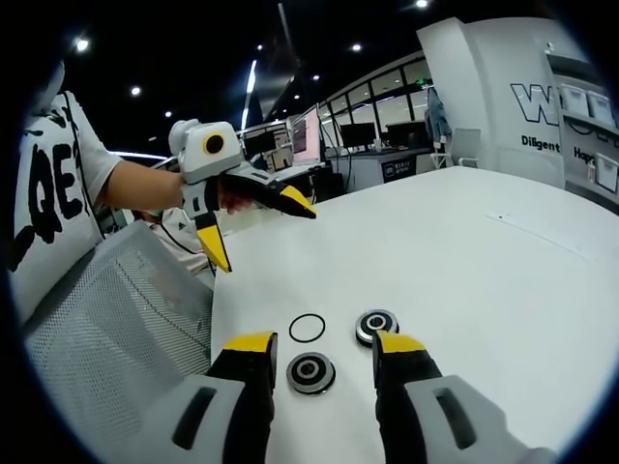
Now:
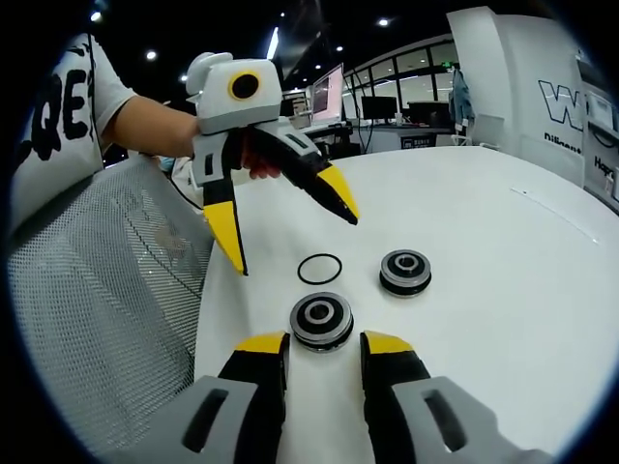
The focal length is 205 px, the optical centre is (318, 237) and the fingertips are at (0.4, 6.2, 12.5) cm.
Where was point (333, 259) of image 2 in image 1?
[318, 319]
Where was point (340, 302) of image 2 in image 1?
[324, 360]
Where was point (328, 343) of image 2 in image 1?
[317, 390]
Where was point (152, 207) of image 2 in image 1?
[154, 270]
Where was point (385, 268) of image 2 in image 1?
[359, 329]
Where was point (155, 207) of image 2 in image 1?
[156, 270]
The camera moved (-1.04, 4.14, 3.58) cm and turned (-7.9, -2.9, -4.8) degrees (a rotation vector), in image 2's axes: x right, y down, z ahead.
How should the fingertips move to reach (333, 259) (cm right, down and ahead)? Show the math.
Same point in image 1: (318, 319)
Lens distortion: too large to triangulate
Depth by eye ~ 20.4 cm
Right of the camera = (x - centre x) * depth / focal length = (333 - 318) * 20.4 / 205 = 1.5 cm
Down from the camera = (y - centre y) * depth / focal length = (259 - 237) * 20.4 / 205 = 2.2 cm
From the fingertips = (right, down, depth) - fingertips = (1.5, 2.2, 20.4) - (0.4, 6.2, 12.5) = (1.1, -4.0, 7.9) cm
Between the fingers? no
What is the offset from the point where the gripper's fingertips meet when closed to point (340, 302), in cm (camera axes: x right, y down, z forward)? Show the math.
Same point in image 1: (324, 360)
Lens distortion: too large to triangulate
Depth by eye ~ 13.3 cm
Right of the camera ~ 1.5 cm
Down from the camera ~ 4.4 cm
From the fingertips = (right, down, depth) - fingertips = (1.5, 4.4, 13.3) - (0.4, 6.2, 12.5) = (1.1, -1.8, 0.8) cm
Between the fingers? maybe
